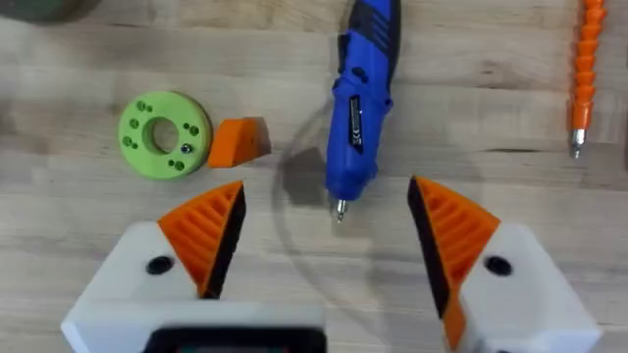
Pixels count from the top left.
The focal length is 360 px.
Question: What is the distance between the camera and the lime-green disc located at [165, 134] (millimeters)?
Answer: 370 millimetres.

Question: How far into the scene is the blue screwdriver located at [358, 108], counting from the camera (millimeters)?
Answer: 315 millimetres.

Question: What depth does the camera see the point at [578, 215] at (millimeters)?
Answer: 356 millimetres.

Question: Calculate the distance from the lime-green disc located at [165, 134] to the blue screwdriver located at [358, 108]. Report lengths in millimeters.
Answer: 202 millimetres.

